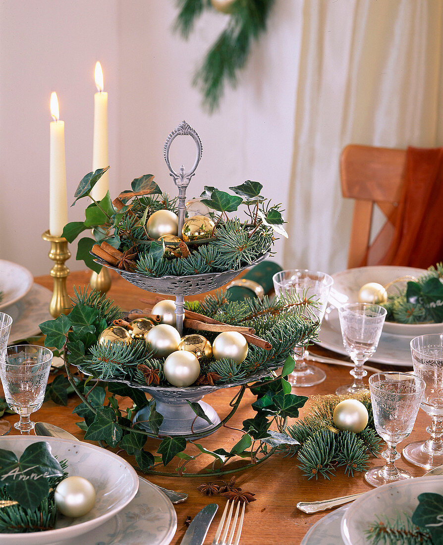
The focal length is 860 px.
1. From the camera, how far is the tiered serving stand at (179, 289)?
about 1.009m
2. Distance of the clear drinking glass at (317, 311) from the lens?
about 1.220m
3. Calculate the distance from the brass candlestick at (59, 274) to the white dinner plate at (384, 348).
about 0.506m
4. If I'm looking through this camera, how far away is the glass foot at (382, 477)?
about 1.005m
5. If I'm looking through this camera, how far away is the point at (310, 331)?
about 1.069m
